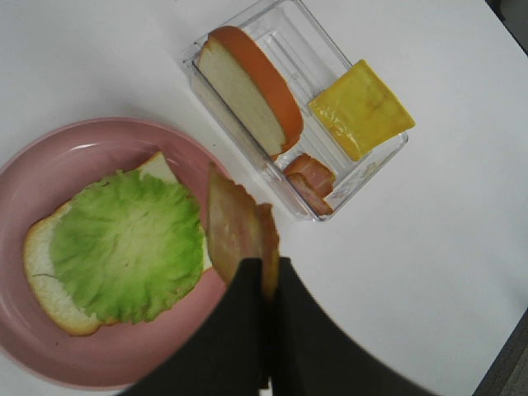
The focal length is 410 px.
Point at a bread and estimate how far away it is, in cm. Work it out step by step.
Pixel: (235, 66)
Opposite edges: (209, 34), (296, 142)
Size in pixels = √((296 − 209)² + (142 − 34)²) = 139 px
Actual size ≈ 9.6 cm
Distance = focal length × actual size ÷ size in pixels = 410 × 9.6 ÷ 139 = 28.3 cm
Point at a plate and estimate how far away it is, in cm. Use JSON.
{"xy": [74, 156], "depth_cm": 33.9}
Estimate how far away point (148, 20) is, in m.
0.395
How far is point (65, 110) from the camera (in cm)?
35.5
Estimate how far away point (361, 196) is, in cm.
43.1
